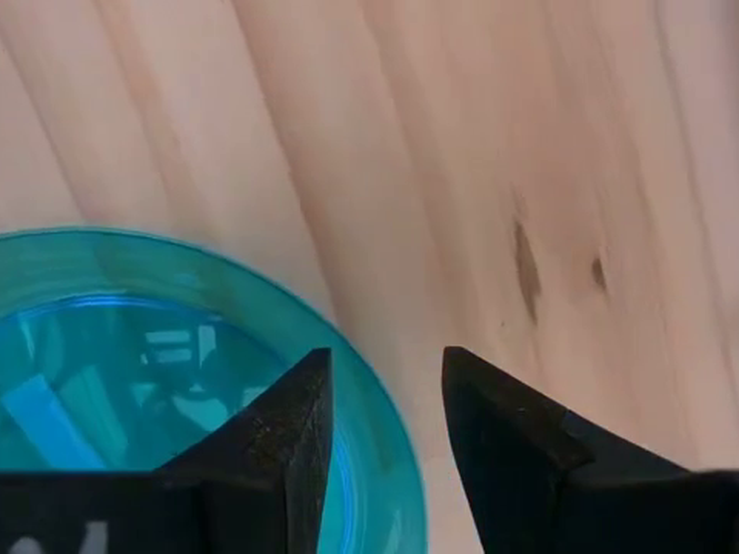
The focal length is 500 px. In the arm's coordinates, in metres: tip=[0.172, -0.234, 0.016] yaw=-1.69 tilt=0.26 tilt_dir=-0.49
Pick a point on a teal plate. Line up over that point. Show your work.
Teal plate: pixel (66, 347)
Where the gripper would land: (373, 336)
Gap right in the picture ≈ -0.081 m
Gap up in the picture ≈ -0.001 m
Picture right, in the arm's axes = (cos(yaw), sin(yaw)) = (cos(-1.69), sin(-1.69)) = (-0.119, -0.993)
Picture up, in the arm's axes = (-sin(yaw), cos(yaw)) = (0.993, -0.119)
Move = gap right × picture right + gap up × picture up = -0.081 × (-0.119, -0.993) + (-0.001) × (0.993, -0.119) = (0.009, 0.081) m
Goal = tip + move = (0.172, -0.234) + (0.009, 0.081) = (0.181, -0.153) m
Distance to move = √(0.009² + 0.081²) = 0.081 m
Already lined up (within 0.02 m)? 0.081 ≥ 0.02, so no
